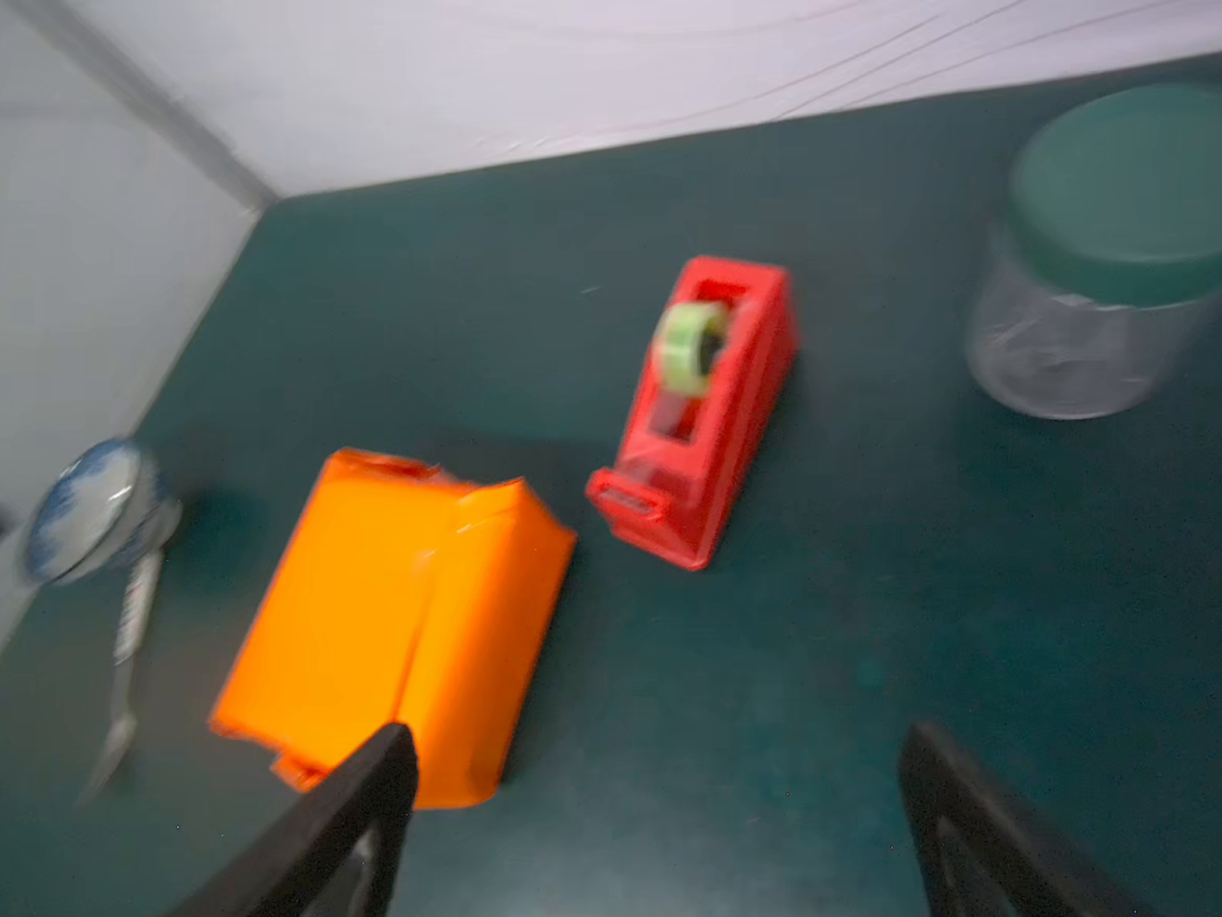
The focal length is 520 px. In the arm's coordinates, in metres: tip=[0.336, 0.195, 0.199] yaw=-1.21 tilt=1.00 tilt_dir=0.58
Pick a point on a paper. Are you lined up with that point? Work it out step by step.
Paper: pixel (385, 625)
Where the gripper would land if lowered vertically: (776, 753)
Offset right in the picture ≈ -0.176 m
Offset up in the picture ≈ 0.054 m
Picture right, in the arm's axes = (cos(yaw), sin(yaw)) = (cos(-1.21), sin(-1.21)) = (0.353, -0.936)
Picture up, in the arm's axes = (-sin(yaw), cos(yaw)) = (0.936, 0.353)
Move = offset right × picture right + offset up × picture up = -0.176 × (0.353, -0.936) + 0.054 × (0.936, 0.353) = (-0.012, 0.184) m
New position = tip + move = (0.336, 0.195) + (-0.012, 0.184) = (0.324, 0.379) m
Length of the move = √((-0.012)² + 0.184²) = 0.184 m
Lined up (within 0.02 m)? 0.184 ≥ 0.02, so no
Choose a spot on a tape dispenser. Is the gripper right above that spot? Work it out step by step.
Tape dispenser: pixel (701, 407)
Where the gripper would land if lowered vertically: (776, 753)
Offset right in the picture ≈ -0.015 m
Offset up in the picture ≈ 0.153 m
Picture right, in the arm's axes = (cos(yaw), sin(yaw)) = (cos(-1.21), sin(-1.21)) = (0.353, -0.936)
Picture up, in the arm's axes = (-sin(yaw), cos(yaw)) = (0.936, 0.353)
Move = offset right × picture right + offset up × picture up = -0.015 × (0.353, -0.936) + 0.153 × (0.936, 0.353) = (0.138, 0.068) m
New position = tip + move = (0.336, 0.195) + (0.138, 0.068) = (0.474, 0.263) m
Length of the move = √(0.138² + 0.068²) = 0.154 m
Lined up (within 0.02 m)? 0.154 ≥ 0.02, so no
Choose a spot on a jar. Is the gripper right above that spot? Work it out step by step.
Jar: pixel (1114, 266)
Where the gripper would land if lowered vertically: (776, 753)
Offset right in the picture ≈ 0.150 m
Offset up in the picture ≈ 0.141 m
Picture right, in the arm's axes = (cos(yaw), sin(yaw)) = (cos(-1.21), sin(-1.21)) = (0.353, -0.936)
Picture up, in the arm's axes = (-sin(yaw), cos(yaw)) = (0.936, 0.353)
Move = offset right × picture right + offset up × picture up = 0.150 × (0.353, -0.936) + 0.141 × (0.936, 0.353) = (0.185, -0.091) m
New position = tip + move = (0.336, 0.195) + (0.185, -0.091) = (0.521, 0.104) m
Length of the move = √(0.185² + (-0.091)²) = 0.206 m
Lined up (within 0.02 m)? 0.206 ≥ 0.02, so no
